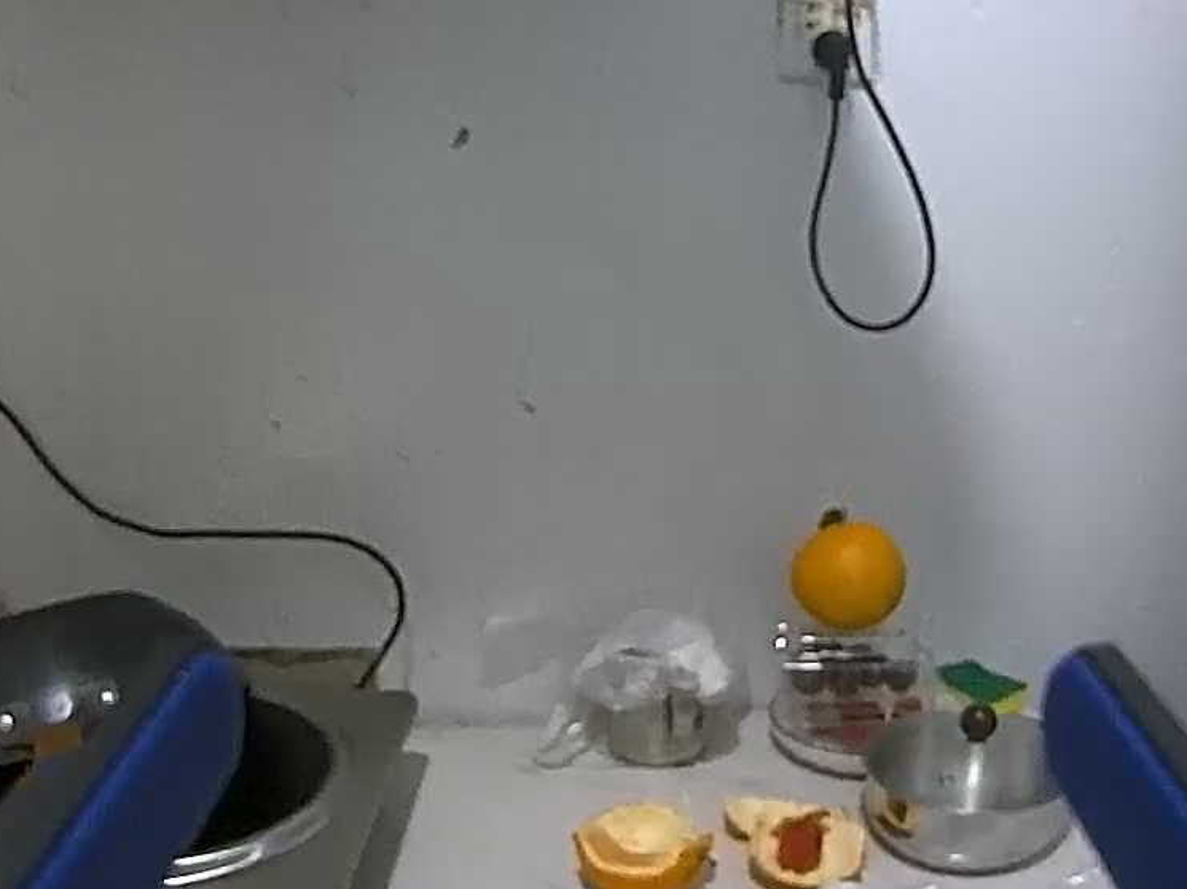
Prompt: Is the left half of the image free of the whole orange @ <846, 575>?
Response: yes

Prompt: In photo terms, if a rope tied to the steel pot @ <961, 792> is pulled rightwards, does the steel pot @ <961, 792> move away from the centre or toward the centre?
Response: away from the centre

